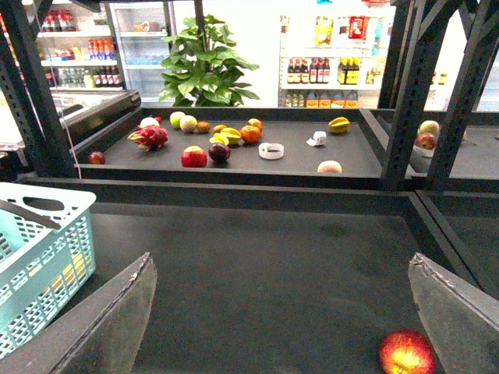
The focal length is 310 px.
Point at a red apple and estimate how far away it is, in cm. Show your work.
Location: (192, 157)
Endpoints: (181, 156), (206, 156)
Span in the image = 206 - 181 = 25 px
Physical span ≈ 8.5 cm
Depth = focal length × physical span / span in the image = 310 × 8.5 / 25 = 105.4 cm
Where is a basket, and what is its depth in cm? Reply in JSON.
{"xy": [45, 262], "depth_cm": 52.1}
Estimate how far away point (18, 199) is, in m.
0.622
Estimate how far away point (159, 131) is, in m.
1.288
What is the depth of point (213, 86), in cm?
231.1
